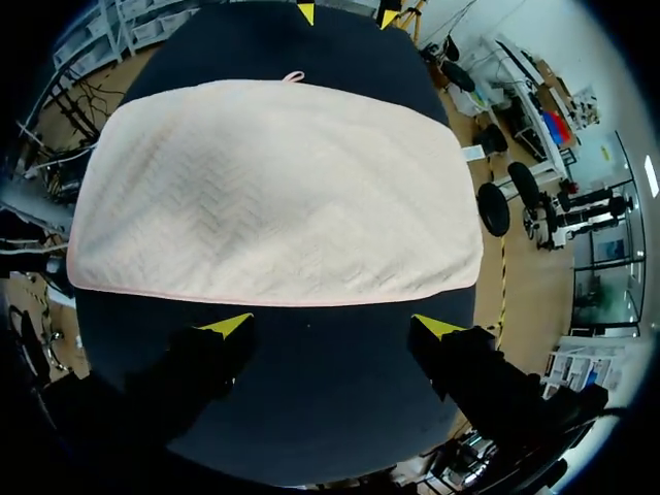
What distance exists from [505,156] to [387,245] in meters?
2.13

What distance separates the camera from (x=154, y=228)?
201 mm

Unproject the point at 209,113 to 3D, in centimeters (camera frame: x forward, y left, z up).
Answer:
(23.6, 18.3, 19.0)

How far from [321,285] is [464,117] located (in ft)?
7.18

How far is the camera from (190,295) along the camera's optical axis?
207mm

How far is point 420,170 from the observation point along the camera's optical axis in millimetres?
313

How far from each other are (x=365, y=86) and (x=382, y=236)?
282 millimetres

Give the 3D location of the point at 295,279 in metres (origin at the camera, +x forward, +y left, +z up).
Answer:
(0.242, 0.045, -0.040)

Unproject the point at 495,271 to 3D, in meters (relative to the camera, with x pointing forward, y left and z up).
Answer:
(1.377, -1.279, -0.218)

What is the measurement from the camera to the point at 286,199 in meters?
0.25

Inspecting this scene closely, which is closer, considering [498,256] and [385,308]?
[385,308]

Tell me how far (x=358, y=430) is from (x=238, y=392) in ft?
0.61

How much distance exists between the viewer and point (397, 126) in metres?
0.32

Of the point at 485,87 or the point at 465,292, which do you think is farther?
the point at 485,87

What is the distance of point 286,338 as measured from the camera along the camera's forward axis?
0.23 meters

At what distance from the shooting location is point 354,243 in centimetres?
26.6

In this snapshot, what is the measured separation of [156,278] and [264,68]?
36.8 cm

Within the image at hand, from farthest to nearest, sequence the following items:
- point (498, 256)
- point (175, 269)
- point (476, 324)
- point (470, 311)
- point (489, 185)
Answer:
point (498, 256), point (476, 324), point (489, 185), point (470, 311), point (175, 269)

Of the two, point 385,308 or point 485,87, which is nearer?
point 385,308

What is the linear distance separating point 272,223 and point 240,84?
246 millimetres

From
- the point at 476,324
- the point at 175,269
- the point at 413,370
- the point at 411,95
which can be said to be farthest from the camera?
the point at 476,324

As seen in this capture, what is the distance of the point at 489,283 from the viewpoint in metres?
1.34

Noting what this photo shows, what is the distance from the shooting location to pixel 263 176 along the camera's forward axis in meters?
0.25
